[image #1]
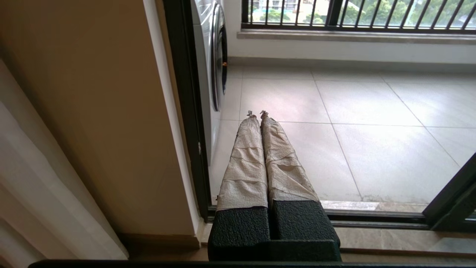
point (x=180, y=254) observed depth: 0.95 metres
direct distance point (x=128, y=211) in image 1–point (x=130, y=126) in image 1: 0.40 metres
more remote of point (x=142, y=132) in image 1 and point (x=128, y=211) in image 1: point (x=128, y=211) in image 1
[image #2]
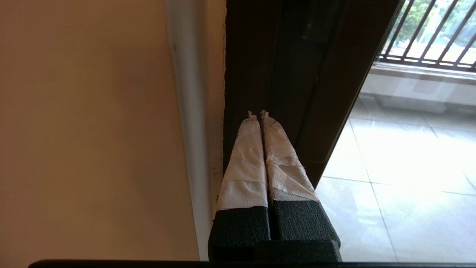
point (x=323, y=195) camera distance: 1.22 metres
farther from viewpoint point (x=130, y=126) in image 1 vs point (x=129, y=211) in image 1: point (x=129, y=211) in image 1
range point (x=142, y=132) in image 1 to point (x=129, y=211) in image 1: 0.40 metres
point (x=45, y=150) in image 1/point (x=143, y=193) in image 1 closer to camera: point (x=45, y=150) in image 1
